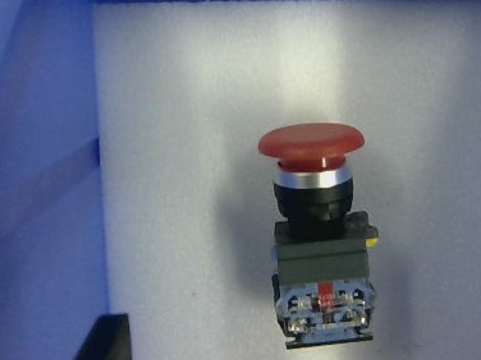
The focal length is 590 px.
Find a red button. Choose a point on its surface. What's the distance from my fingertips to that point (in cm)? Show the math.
Where the fingertips would meet: at (309, 330), depth: about 16.0 cm
Red button: at (306, 147), depth: about 20.6 cm
Ahead = object depth - fingertip depth = 20.6 - 16.0 = 4.6 cm
Right of the fingertips: about 0.2 cm
Down from the fingertips: about -4.6 cm
Distance = sqrt(ahead^2 + right^2 + down^2) = sqrt(4.6^2 + 0.2^2 + (-4.6)^2) = 6.5 cm
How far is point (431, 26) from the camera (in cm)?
23.7
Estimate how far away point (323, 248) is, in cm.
21.2
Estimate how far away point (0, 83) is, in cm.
14.5
